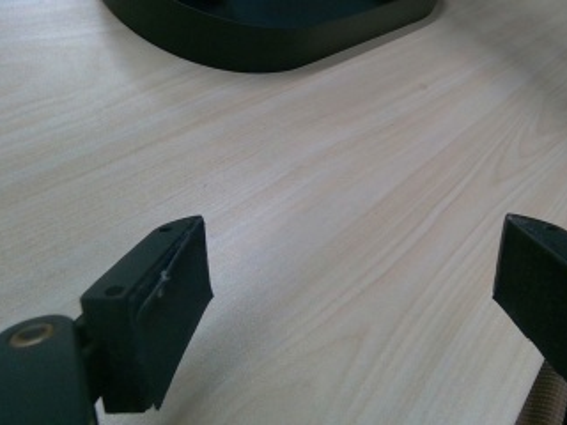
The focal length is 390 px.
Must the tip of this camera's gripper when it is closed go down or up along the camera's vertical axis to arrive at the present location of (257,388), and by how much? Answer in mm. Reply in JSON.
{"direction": "down", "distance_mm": 55}

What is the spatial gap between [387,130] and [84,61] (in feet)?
0.531

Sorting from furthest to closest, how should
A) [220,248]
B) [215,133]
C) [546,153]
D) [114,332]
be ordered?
[546,153] > [215,133] > [220,248] > [114,332]

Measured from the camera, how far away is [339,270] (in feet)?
0.554

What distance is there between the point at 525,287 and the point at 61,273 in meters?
0.144

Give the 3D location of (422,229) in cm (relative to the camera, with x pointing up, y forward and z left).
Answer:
(-0.9, 19.3, -7.2)

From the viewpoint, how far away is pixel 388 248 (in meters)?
0.182

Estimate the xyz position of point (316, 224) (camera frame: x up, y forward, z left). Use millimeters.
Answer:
(-5, 178, -15)

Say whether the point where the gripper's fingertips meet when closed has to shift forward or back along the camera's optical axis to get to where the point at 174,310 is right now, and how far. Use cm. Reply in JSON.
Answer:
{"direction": "back", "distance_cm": 3.0}

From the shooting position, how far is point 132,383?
6.9cm

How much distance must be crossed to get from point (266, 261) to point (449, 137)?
0.153 meters

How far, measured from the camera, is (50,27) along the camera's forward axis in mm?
195

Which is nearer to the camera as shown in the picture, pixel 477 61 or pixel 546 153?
pixel 546 153

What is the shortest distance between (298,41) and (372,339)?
15.9cm

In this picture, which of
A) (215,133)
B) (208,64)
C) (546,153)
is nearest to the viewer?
(215,133)

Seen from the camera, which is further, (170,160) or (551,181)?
(551,181)

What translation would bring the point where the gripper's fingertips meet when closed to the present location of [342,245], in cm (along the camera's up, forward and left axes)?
(-0.8, 6.4, -0.8)

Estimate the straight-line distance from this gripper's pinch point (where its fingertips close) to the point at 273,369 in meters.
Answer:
0.062

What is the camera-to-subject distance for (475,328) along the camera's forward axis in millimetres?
172

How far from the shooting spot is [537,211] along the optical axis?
0.225 metres

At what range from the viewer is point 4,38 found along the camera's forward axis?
18.5 centimetres

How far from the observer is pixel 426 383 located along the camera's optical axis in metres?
0.153

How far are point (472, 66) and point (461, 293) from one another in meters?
0.204

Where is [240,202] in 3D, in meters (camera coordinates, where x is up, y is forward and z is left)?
(0.004, 0.174, 0.019)

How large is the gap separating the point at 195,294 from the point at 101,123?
0.117 meters

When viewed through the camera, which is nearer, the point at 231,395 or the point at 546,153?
the point at 231,395

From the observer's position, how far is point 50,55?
0.187 meters
